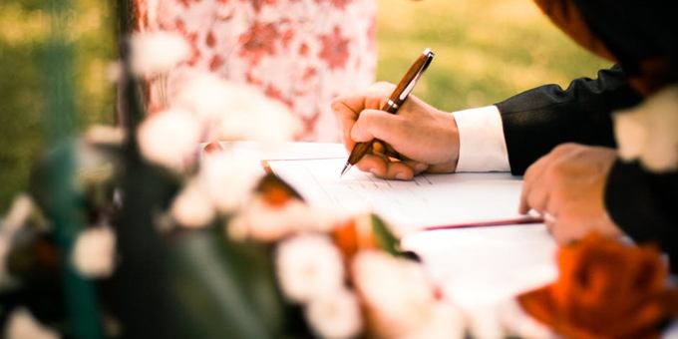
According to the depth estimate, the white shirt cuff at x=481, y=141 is 97 centimeters from the camera.
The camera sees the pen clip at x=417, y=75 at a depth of 95 centimeters.
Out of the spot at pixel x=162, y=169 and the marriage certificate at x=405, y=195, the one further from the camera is the marriage certificate at x=405, y=195.
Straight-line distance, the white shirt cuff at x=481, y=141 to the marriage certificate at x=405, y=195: 12 centimeters.
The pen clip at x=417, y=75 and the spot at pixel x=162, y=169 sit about 38 centimeters from each other.
